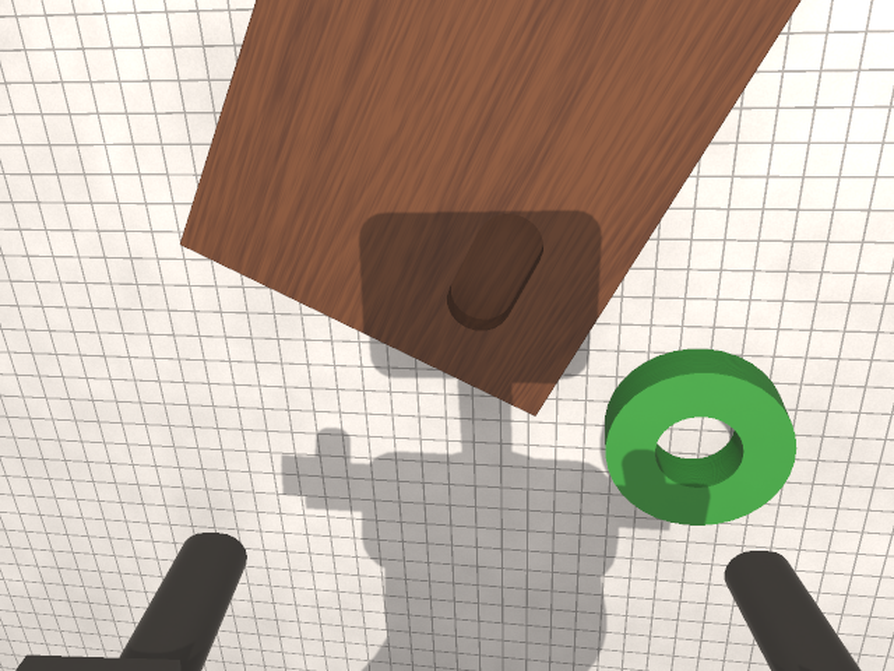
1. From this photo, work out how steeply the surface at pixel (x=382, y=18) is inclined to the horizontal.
Approximately 0 deg.
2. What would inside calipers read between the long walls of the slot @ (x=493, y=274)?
Approximately 0.023 metres.
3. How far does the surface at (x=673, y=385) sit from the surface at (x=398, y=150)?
Approximately 0.128 metres.
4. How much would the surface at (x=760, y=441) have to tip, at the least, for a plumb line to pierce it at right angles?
Approximately 0 deg.
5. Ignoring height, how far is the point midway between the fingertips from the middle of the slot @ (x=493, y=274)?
Approximately 0.012 metres.
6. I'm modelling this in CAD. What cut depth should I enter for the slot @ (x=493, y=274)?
Approximately 0.010 metres.
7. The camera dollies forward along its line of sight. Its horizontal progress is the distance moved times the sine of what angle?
Approximately 28 deg.
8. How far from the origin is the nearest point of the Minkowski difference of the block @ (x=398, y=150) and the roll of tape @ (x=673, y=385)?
Approximately 0.026 metres.
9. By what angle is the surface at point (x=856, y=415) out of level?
Approximately 0 deg.
